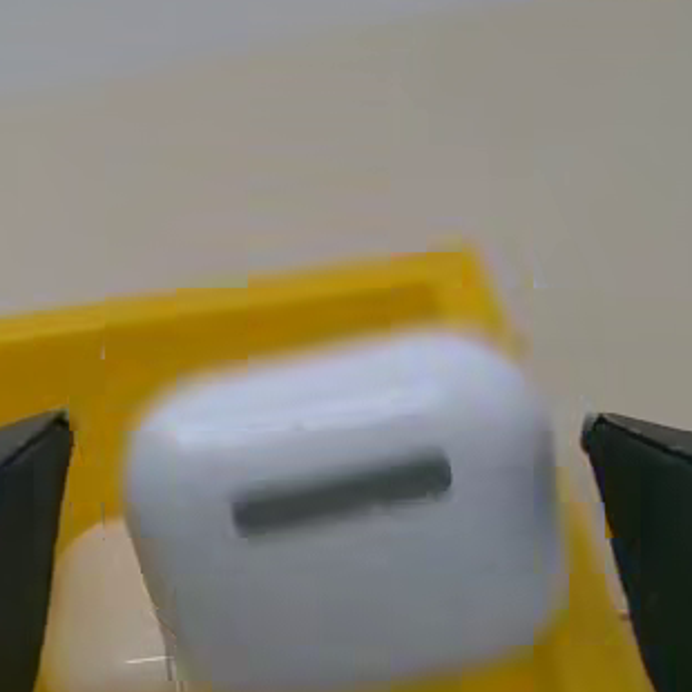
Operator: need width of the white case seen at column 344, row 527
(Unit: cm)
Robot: 4.4cm or so.
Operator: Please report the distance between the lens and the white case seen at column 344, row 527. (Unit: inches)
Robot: Maybe 3.5in.
